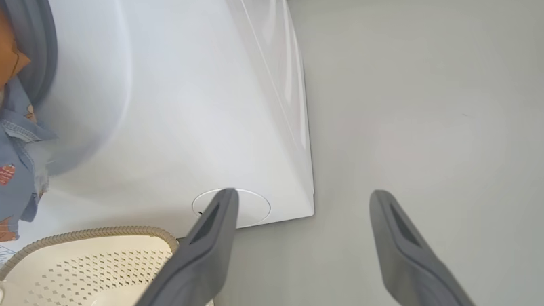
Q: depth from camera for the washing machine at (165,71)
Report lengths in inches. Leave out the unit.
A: 11.0
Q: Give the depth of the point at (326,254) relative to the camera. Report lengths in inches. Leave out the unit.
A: 17.0
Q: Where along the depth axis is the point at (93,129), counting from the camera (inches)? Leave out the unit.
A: 13.8
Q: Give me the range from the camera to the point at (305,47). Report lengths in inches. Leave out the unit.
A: 27.8
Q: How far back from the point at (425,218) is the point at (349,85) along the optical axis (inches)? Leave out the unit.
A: 7.4
